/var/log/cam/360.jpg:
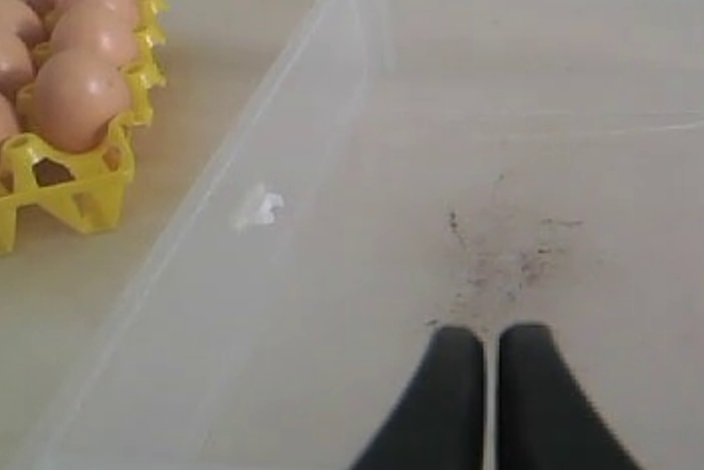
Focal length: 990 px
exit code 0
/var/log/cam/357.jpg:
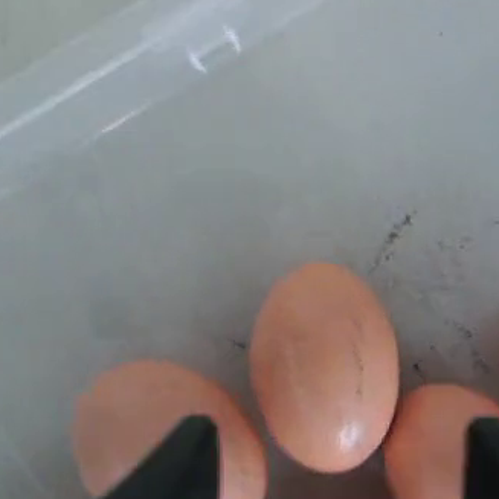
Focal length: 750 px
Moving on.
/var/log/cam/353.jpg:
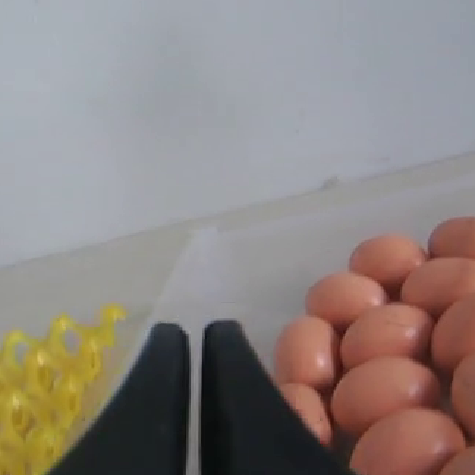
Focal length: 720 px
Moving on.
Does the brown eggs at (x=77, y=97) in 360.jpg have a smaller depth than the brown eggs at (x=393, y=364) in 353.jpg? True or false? False.
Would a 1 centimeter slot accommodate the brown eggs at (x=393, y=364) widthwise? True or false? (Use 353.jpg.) False.
